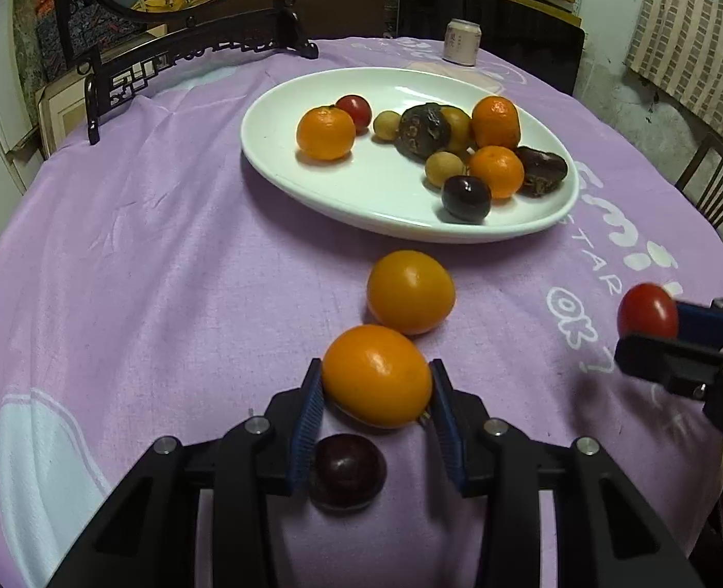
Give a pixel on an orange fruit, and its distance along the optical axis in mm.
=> x=376, y=375, 99mm
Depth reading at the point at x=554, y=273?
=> Approx. 167mm
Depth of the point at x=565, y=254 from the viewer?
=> Approx. 178mm
